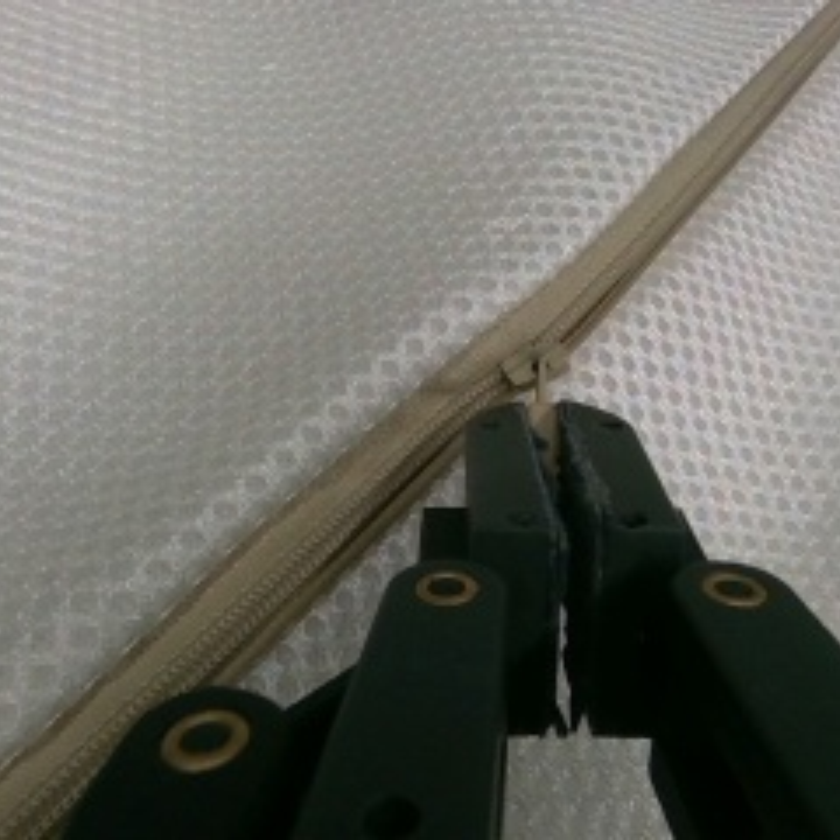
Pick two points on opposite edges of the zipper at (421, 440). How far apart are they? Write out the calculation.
Real span ≈ 1.1 cm
Edges: (393, 410), (445, 466)
Apparent span = √((445 − 393)² + (466 − 410)²) = 76 px
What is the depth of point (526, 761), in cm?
9.2
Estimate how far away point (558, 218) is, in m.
0.131
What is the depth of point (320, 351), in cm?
11.5
